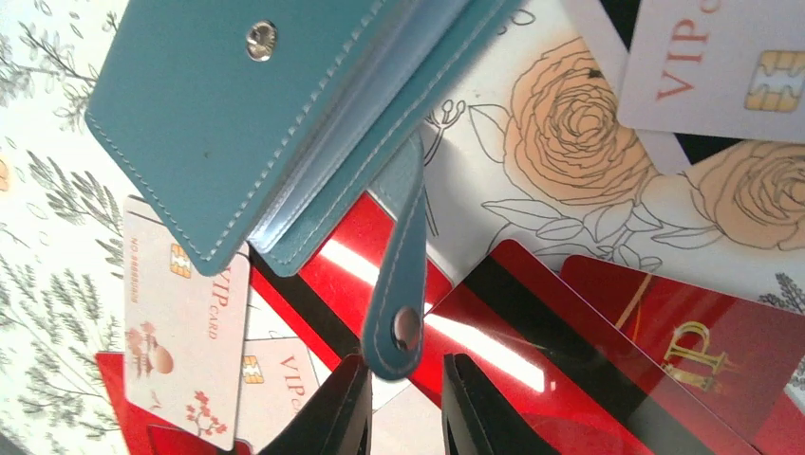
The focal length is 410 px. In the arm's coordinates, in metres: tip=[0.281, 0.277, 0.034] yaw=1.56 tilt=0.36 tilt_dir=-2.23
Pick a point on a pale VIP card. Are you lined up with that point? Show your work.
Pale VIP card: at (185, 307)
Spot straight below the gripper: (436, 332)
Gap right in the picture ≈ -0.094 m
Gap up in the picture ≈ -0.004 m
Picture right, in the arm's axes = (cos(yaw), sin(yaw)) = (cos(1.56), sin(1.56)) = (0.011, 1.000)
Picture up, in the arm's axes = (-sin(yaw), cos(yaw)) = (-1.000, 0.011)
Move = gap right * picture right + gap up * picture up = -0.094 * (0.011, 1.000) + (-0.004) * (-1.000, 0.011) = (0.003, -0.094) m
Target = tip + move = (0.281, 0.277) + (0.003, -0.094) = (0.284, 0.183) m
Distance to move = sqrt(0.003^2 + (-0.094)^2) = 0.094 m
Lined up (within 0.02 m)? 0.094 >= 0.02, so no
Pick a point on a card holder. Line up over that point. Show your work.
Card holder: at (264, 99)
Spot straight below the gripper: (436, 332)
Gap right in the picture ≈ -0.032 m
Gap up in the picture ≈ 0.064 m
Picture right, in the arm's axes = (cos(yaw), sin(yaw)) = (cos(1.56), sin(1.56)) = (0.011, 1.000)
Picture up, in the arm's axes = (-sin(yaw), cos(yaw)) = (-1.000, 0.011)
Move = gap right * picture right + gap up * picture up = -0.032 * (0.011, 1.000) + 0.064 * (-1.000, 0.011) = (-0.064, -0.031) m
Target = tip + move = (0.281, 0.277) + (-0.064, -0.031) = (0.217, 0.246) m
Distance to move = sqrt((-0.064)^2 + (-0.031)^2) = 0.071 m
Lined up to begin with (within 0.02 m)? 0.071 >= 0.02, so no
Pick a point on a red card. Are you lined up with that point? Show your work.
Red card: at (725, 341)
Spot straight below the gripper: (436, 332)
Gap right in the picture ≈ 0.070 m
Gap up in the picture ≈ 0.006 m, ignoring height (the point only appears below the landing spot because of the viewpoint)
Picture right, in the arm's axes = (cos(yaw), sin(yaw)) = (cos(1.56), sin(1.56)) = (0.011, 1.000)
Picture up, in the arm's axes = (-sin(yaw), cos(yaw)) = (-1.000, 0.011)
Move = gap right * picture right + gap up * picture up = 0.070 * (0.011, 1.000) + 0.006 * (-1.000, 0.011) = (-0.005, 0.070) m
Target = tip + move = (0.281, 0.277) + (-0.005, 0.070) = (0.276, 0.347) m
Distance to move = sqrt((-0.005)^2 + 0.070^2) = 0.070 m
Lined up (within 0.02 m)? 0.070 >= 0.02, so no
